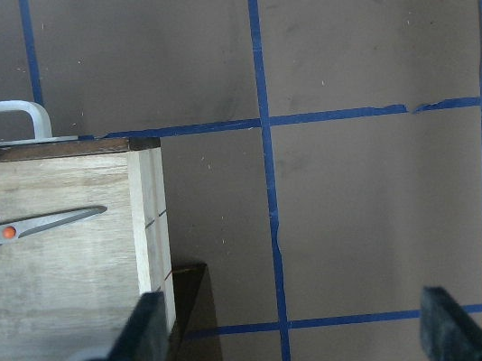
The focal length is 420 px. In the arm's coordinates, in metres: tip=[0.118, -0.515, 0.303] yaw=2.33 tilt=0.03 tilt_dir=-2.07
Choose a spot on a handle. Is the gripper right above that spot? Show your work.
Handle: pixel (41, 122)
Going straight down, the gripper lands at: (275, 177)
Gap right in the picture ≈ -0.177 m
Gap up in the picture ≈ 0.068 m
Picture right, in the arm's axes = (cos(yaw), sin(yaw)) = (cos(2.33), sin(2.33)) = (-0.688, 0.725)
Picture up, in the arm's axes = (-sin(yaw), cos(yaw)) = (-0.725, -0.688)
Move = gap right · picture right + gap up · picture up = -0.177 · (-0.688, 0.725) + 0.068 · (-0.725, -0.688) = (0.072, -0.175) m
Goal = tip + move = (0.118, -0.515) + (0.072, -0.175) = (0.190, -0.690) m
Length of the move = √(0.072² + (-0.175)²) = 0.189 m
Lined up (within 0.02 m)? 0.189 ≥ 0.02, so no
